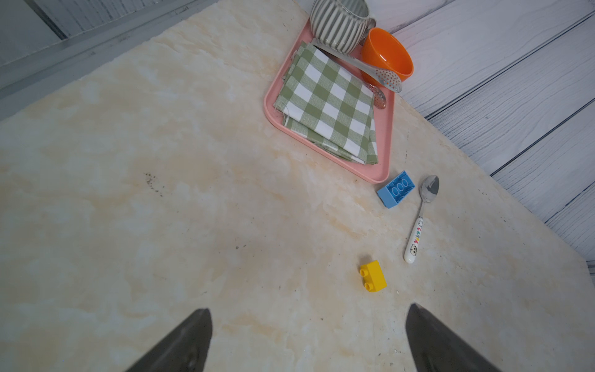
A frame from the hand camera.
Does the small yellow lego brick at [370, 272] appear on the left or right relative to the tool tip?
right
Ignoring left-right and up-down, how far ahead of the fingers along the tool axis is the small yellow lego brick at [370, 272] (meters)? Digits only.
0.131
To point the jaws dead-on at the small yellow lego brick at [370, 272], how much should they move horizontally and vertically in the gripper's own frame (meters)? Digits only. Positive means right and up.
0.083, -0.108
